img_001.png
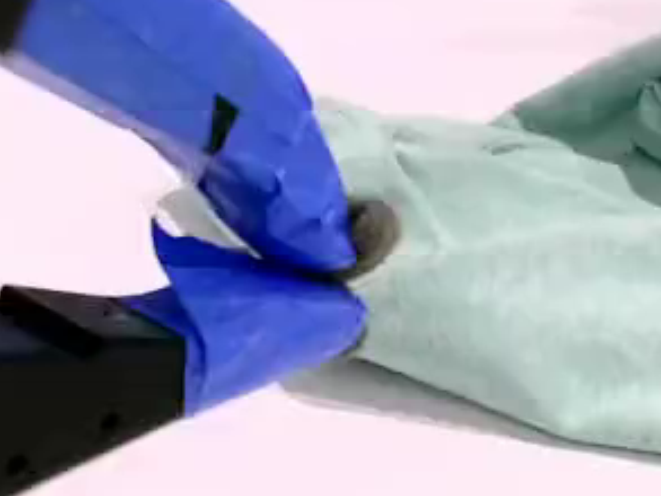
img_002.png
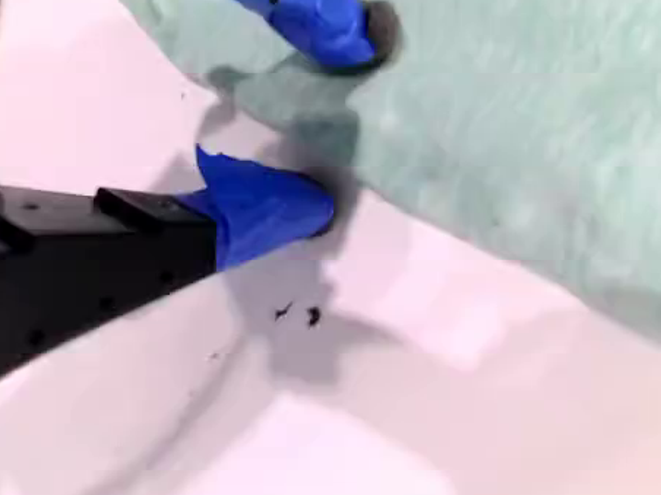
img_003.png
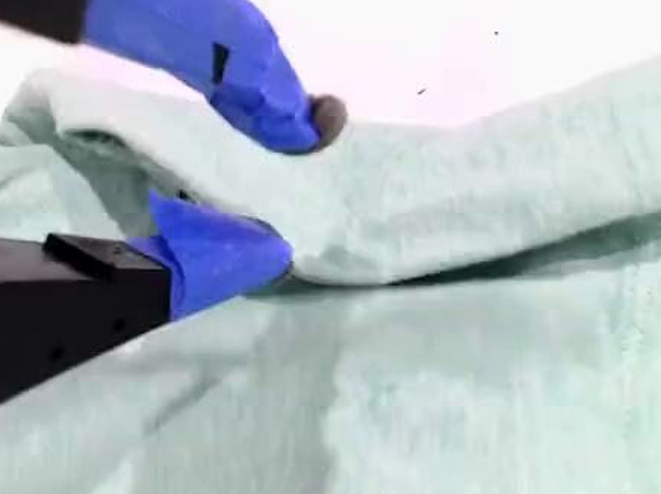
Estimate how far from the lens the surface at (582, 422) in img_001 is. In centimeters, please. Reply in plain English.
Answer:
About 18.7 cm.
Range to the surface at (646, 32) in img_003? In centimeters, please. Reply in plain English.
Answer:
Looks like 19.0 cm.
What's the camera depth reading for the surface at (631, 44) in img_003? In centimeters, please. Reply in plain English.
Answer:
Looks like 19.0 cm.
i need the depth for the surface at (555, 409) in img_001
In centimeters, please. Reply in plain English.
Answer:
Roughly 19.0 cm from the viewpoint.
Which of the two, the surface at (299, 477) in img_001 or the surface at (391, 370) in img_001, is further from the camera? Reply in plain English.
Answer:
Farther: the surface at (391, 370) in img_001
